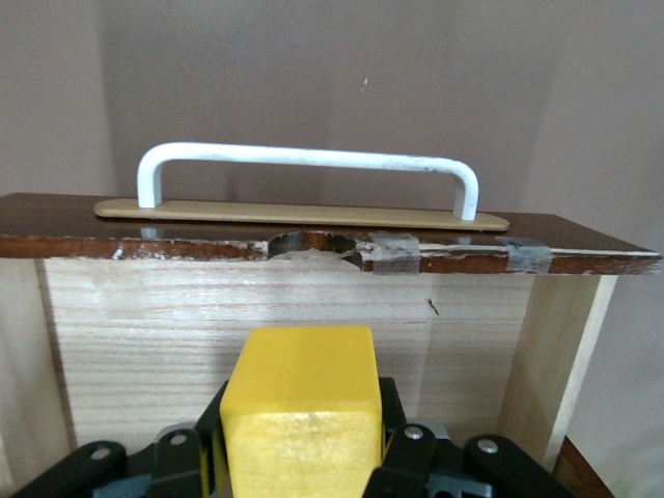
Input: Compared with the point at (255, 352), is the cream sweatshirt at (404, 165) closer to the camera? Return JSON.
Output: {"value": null}
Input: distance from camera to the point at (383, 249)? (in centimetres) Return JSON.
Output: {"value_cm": 16.8}
